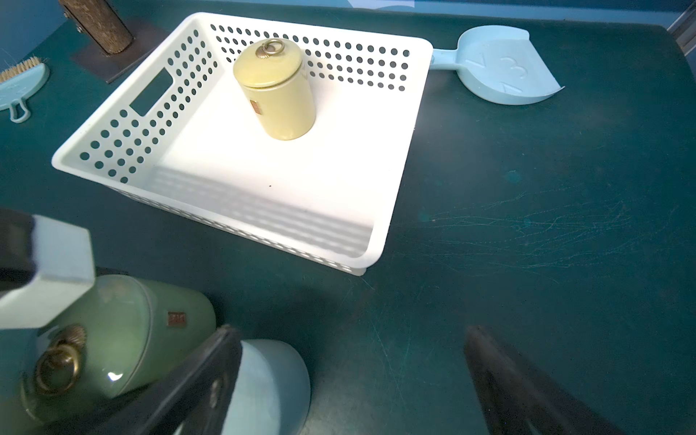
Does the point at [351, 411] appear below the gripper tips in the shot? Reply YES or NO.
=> YES.
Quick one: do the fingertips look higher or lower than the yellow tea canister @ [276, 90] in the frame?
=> Lower.
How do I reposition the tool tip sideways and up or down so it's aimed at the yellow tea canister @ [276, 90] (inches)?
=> Left 3.2 inches and up 3.0 inches.
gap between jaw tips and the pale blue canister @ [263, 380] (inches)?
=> Around 3.5 inches.
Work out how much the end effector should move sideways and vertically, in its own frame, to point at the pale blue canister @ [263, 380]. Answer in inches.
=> Left 2.1 inches and down 2.6 inches.
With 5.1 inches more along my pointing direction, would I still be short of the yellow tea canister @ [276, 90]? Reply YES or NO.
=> YES.
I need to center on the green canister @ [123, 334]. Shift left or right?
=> Left.
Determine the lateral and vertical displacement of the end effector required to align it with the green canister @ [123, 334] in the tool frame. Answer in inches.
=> Left 5.9 inches and down 2.1 inches.
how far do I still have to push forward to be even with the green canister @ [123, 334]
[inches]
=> Around 1.8 inches.
